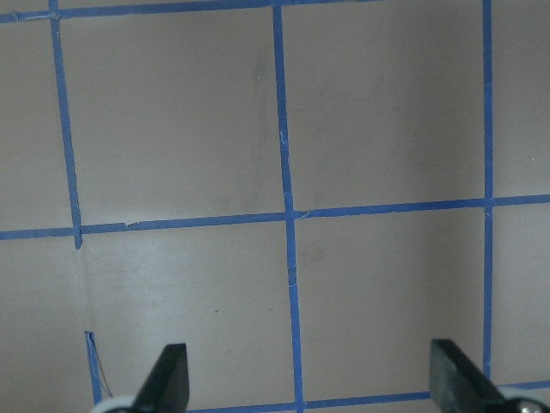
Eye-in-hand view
<question>How far from the camera would you say pixel 223,120 is?
[a] 453 mm
[b] 243 mm</question>
<answer>a</answer>
<question>How far from the camera would you say pixel 425,112 is?
[a] 2079 mm
[b] 216 mm
[c] 460 mm
[d] 978 mm</question>
<answer>c</answer>
<question>How far from the camera would you say pixel 498,33 is?
[a] 842 mm
[b] 1572 mm
[c] 451 mm
[d] 241 mm</question>
<answer>c</answer>
